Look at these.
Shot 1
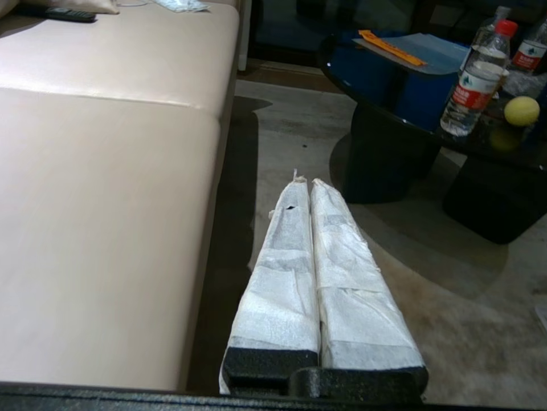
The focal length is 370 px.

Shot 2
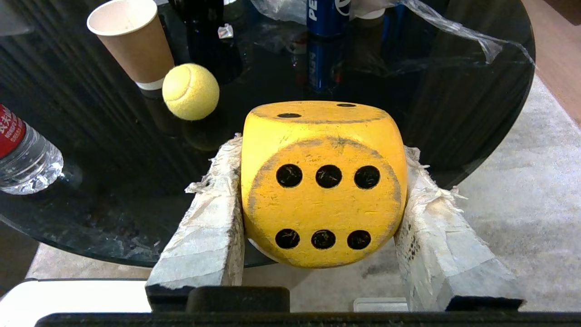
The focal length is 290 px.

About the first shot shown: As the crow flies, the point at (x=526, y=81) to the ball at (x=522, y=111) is 26.5 cm.
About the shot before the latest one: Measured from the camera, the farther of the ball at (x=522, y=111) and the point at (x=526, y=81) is the point at (x=526, y=81).
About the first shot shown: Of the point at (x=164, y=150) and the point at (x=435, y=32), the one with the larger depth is the point at (x=435, y=32).
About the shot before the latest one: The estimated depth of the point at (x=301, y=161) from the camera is 141.3 cm.
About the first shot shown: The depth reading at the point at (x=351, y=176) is 117.1 cm.
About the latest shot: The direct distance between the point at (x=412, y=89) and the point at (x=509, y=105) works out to 11.8 cm.
